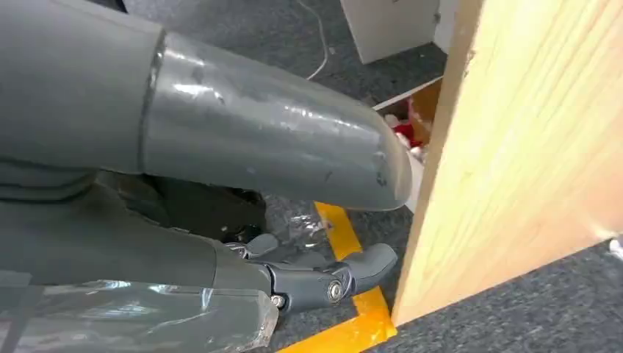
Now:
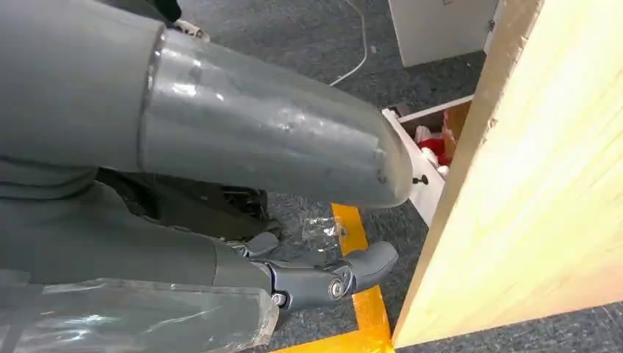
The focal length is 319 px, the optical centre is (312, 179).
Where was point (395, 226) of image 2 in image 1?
[378, 213]
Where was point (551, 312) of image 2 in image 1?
[531, 267]
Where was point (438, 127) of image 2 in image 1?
[405, 114]
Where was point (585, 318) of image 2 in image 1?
[559, 268]
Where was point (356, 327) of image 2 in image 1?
[356, 313]
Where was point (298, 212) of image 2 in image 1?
[283, 212]
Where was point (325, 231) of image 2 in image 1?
[311, 226]
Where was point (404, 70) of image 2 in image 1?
[364, 67]
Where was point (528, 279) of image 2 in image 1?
[509, 228]
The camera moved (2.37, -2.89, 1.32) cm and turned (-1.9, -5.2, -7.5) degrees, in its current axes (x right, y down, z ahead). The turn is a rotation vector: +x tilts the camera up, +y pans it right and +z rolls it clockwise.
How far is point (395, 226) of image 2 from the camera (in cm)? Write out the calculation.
Same point in image 1: (378, 213)
Lens distortion: small
Corrected for the turn = (378, 213) rotated by (1.9, 5.2, 7.5) degrees = (404, 213)
Parallax in y = 213 - 226 = -13 px
Pixels from centre = 213 - 179 = 34 px
Depth = (focal length * move down - pixels from centre * move ahead) / parallax = (319 * (-2.89) - 34 * 1.32) / (-13) = (-921.91 - 44.88) / (-13) = -966.79 / (-13) = 74.4 cm
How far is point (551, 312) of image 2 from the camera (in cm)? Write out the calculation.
Same point in image 1: (531, 267)
Lens distortion: small
Corrected for the turn = (531, 267) rotated by (1.9, 5.2, 7.5) degrees = (560, 293)
Parallax in y = 293 - 312 = -19 px
Pixels from centre = 293 - 179 = 114 px
Depth = (focal length * move down - pixels from centre * move ahead) / parallax = (319 * (-2.89) - 114 * 1.32) / (-19) = (-921.91 - 150.48) / (-19) = -1072.39 / (-19) = 56.4 cm
